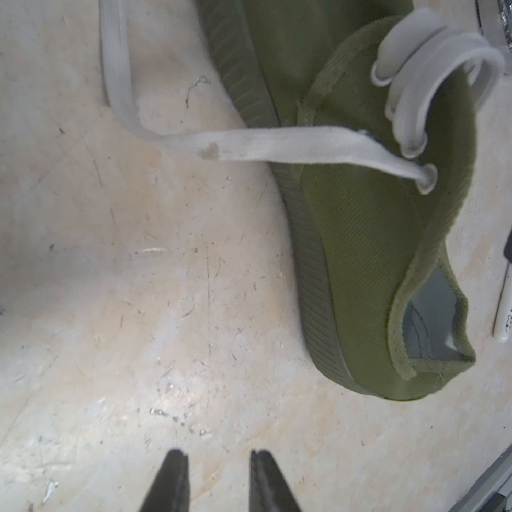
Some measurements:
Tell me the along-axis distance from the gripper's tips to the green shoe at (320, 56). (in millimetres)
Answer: 82 mm
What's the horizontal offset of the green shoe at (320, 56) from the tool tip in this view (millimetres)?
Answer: 41 mm right
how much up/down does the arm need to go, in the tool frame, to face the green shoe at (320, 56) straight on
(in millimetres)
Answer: 93 mm up
